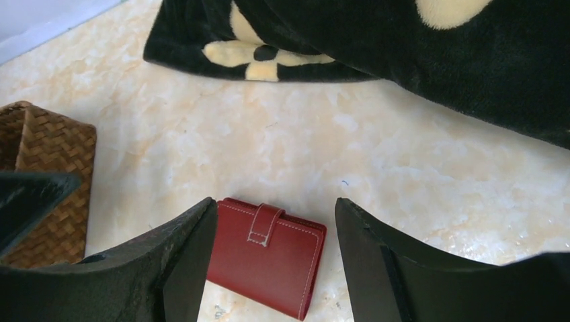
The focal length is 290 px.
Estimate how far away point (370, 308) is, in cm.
9.5
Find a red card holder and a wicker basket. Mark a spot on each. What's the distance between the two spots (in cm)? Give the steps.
Red card holder: pixel (267, 241), depth ≈ 24.0 cm
Wicker basket: pixel (46, 141), depth ≈ 31.4 cm
Difference across the image ≈ 26.2 cm
Depth difference = 31.4 - 24.0 = 7.4 cm
Total distance = sqrt(difference across the image^2 + depth difference^2) = sqrt(26.2^2 + 7.4^2) = 27.2 cm
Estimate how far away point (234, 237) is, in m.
0.253
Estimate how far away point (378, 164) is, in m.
0.251
